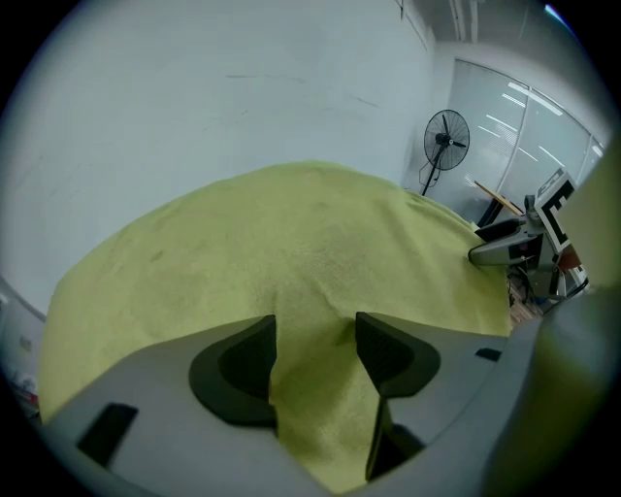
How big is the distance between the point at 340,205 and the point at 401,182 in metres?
2.258

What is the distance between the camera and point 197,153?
0.350 meters

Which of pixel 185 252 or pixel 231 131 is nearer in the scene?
pixel 185 252

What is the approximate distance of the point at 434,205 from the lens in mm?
264

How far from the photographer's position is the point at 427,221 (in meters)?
0.222

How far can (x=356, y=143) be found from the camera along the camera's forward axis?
82.5 cm

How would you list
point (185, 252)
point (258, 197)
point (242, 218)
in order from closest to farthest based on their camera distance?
point (185, 252) → point (242, 218) → point (258, 197)

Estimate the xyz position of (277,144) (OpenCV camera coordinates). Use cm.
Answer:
(-14.5, -41.7, 51.8)

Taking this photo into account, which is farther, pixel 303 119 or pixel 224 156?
pixel 303 119

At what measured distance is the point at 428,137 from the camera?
1264 millimetres

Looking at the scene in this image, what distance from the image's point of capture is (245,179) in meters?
0.316

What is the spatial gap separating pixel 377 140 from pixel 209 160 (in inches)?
46.40

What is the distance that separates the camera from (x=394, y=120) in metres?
0.955

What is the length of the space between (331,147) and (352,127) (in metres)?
0.220

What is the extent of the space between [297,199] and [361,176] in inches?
7.30

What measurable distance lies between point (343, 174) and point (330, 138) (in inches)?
20.98

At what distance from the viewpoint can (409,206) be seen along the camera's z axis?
0.818 ft

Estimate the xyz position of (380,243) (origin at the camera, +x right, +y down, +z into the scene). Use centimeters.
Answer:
(9.1, -0.4, 18.5)

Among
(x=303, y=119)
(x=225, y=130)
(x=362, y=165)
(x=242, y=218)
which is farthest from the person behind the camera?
(x=362, y=165)

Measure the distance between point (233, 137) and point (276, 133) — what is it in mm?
172

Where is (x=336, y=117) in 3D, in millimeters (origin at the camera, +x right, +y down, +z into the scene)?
(124, -675, 618)

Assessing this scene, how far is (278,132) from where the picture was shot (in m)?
0.493

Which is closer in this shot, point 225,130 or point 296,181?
point 296,181
